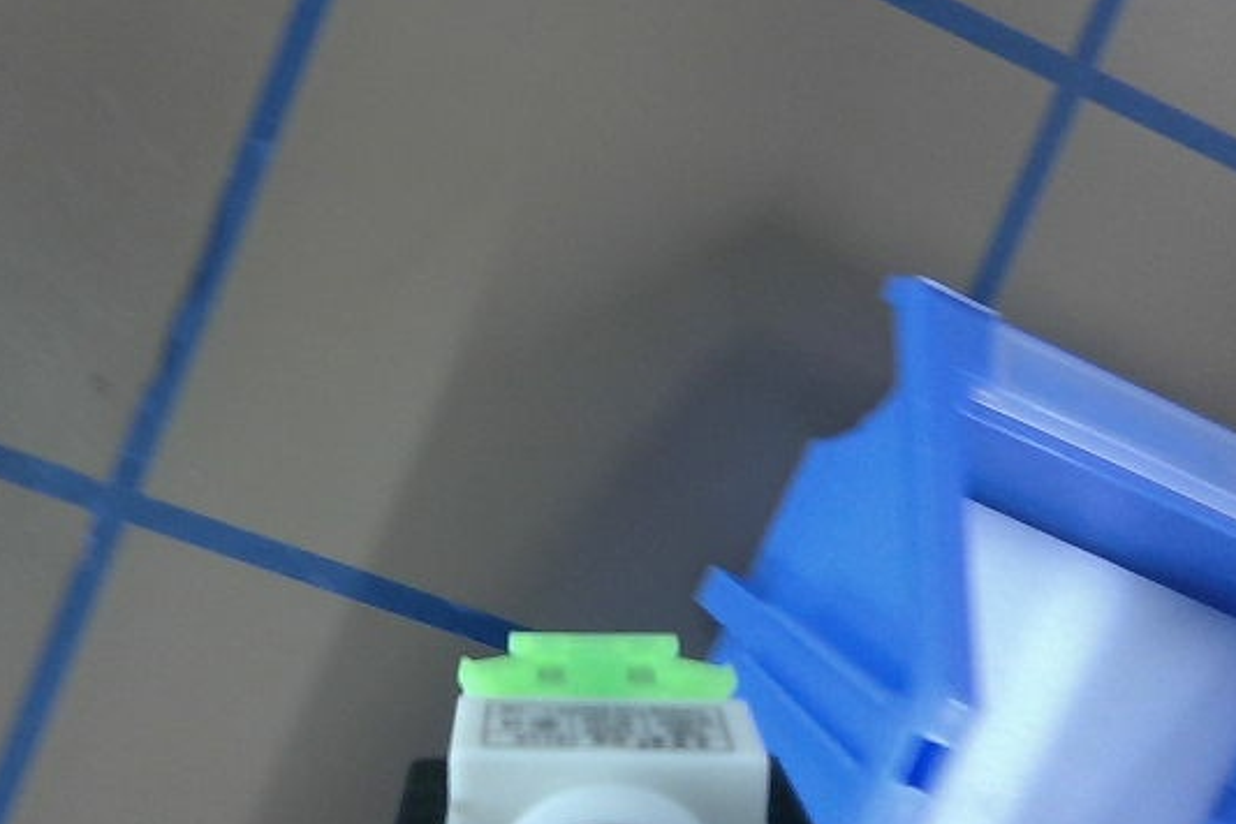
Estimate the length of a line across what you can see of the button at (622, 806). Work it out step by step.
Real size ≈ 4.0 cm
Endpoints: (447, 804), (769, 809)
Size in the image = √((769 − 447)² + (809 − 804)²) = 322 px
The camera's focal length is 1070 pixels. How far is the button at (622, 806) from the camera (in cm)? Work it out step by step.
Distance = focal length × real size ÷ size in the image = 1070 × 4.0 ÷ 322 = 13.3 cm
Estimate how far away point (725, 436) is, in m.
0.352
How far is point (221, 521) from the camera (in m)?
0.333
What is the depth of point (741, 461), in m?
0.353
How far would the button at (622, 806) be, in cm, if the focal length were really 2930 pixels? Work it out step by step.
Distance = focal length × real size ÷ size in the image = 2930 × 4.0 ÷ 322 = 36.4 cm
